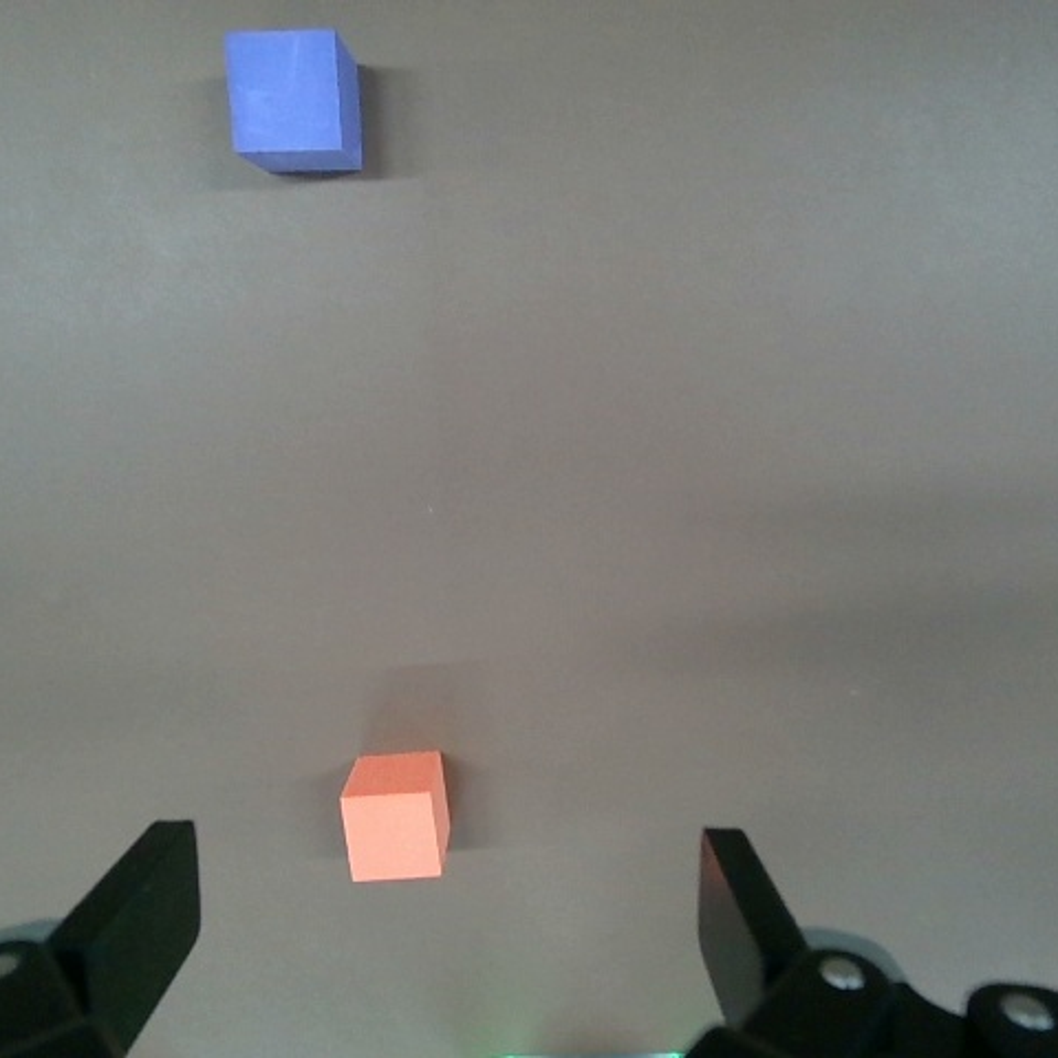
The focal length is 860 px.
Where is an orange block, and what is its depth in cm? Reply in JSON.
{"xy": [395, 814], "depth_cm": 56.3}
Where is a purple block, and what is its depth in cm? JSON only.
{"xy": [292, 100], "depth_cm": 45.9}
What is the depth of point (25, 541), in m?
0.579
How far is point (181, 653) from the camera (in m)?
0.597
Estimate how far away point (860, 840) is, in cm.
62.4
